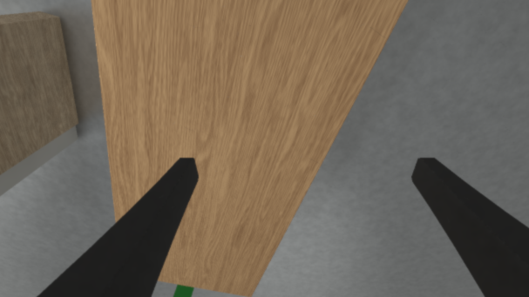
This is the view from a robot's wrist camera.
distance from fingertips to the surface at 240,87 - 16.4 inches
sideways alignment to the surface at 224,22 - 4.8 inches left
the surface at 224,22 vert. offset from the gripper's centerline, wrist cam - 1.1 inches up
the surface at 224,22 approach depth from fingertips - 15.3 inches
